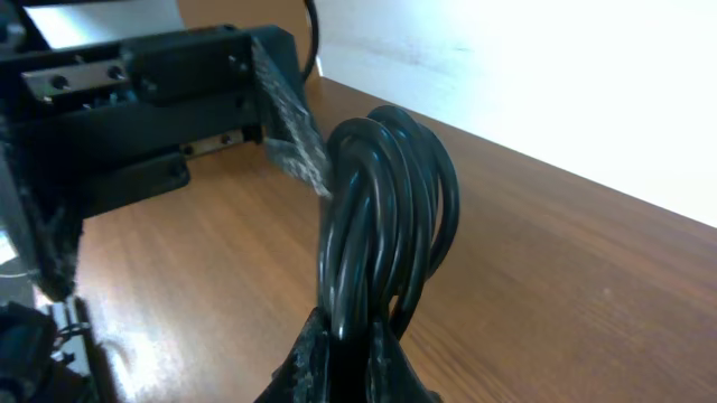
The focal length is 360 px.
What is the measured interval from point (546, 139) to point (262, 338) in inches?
22.17

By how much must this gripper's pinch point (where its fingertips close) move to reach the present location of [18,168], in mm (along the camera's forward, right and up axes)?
(23, -110, 45)

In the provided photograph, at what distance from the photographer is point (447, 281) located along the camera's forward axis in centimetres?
50.4

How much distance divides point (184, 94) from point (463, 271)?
441 millimetres

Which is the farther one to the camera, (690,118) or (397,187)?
(690,118)

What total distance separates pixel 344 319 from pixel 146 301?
0.590 meters

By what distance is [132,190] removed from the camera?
17.3cm

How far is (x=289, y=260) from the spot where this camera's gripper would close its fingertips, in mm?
496

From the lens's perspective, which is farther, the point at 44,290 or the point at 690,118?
the point at 690,118

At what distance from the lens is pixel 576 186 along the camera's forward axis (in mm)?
603

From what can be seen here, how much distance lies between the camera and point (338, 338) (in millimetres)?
81

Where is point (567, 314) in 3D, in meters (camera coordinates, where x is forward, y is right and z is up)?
(0.442, 0.259, -0.140)

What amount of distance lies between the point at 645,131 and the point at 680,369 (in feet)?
1.019

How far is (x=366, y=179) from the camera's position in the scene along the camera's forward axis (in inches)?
3.94

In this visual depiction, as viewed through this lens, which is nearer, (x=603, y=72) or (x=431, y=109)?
(x=603, y=72)

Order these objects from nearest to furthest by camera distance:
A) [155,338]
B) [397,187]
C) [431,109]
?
[397,187]
[155,338]
[431,109]

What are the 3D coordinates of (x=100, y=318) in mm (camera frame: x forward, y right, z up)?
(545, -387, -180)

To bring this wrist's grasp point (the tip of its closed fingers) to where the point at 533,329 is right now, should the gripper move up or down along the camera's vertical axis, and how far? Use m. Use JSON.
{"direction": "down", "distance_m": 0.121}

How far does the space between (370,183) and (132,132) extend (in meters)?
0.130

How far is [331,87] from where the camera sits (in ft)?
3.451

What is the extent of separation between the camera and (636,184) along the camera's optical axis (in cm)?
55.2

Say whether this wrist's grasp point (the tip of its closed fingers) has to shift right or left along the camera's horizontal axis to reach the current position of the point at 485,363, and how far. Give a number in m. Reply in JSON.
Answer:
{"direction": "right", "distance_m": 0.149}

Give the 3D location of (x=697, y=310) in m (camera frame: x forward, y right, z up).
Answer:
(0.422, 0.400, -0.130)

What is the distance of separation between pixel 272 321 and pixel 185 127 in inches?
14.97

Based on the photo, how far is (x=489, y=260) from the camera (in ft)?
1.704

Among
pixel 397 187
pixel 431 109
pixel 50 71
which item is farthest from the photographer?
pixel 431 109

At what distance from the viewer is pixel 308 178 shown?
14.8 cm
